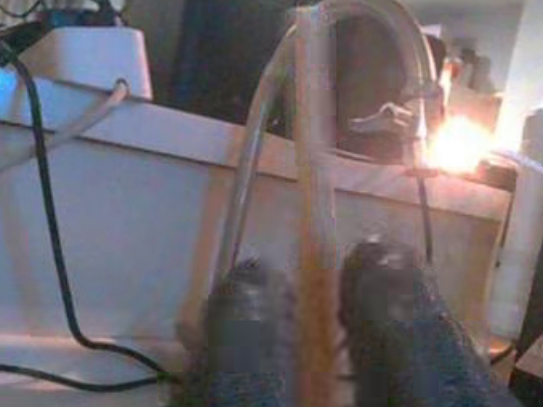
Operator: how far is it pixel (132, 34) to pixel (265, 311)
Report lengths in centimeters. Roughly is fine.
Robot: about 42 cm
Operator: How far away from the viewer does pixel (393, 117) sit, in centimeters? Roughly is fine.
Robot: about 37 cm
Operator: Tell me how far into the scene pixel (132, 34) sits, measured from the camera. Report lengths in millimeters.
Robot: about 467 mm
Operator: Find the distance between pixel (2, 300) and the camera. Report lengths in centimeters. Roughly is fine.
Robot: about 48 cm
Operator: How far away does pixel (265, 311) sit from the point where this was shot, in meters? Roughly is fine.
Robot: about 0.08 m
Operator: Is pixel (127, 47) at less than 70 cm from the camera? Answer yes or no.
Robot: yes
